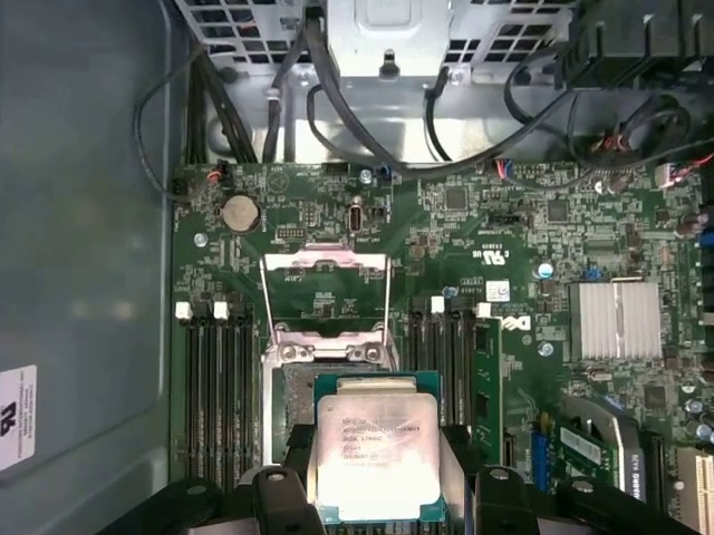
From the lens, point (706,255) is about 24.8 centimeters away.
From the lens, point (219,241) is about 25.2 centimeters away.
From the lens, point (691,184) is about 25.2 centimeters away.
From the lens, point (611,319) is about 23.7 centimeters away.
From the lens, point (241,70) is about 27.1 centimeters away.
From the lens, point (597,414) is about 19.2 centimeters away.
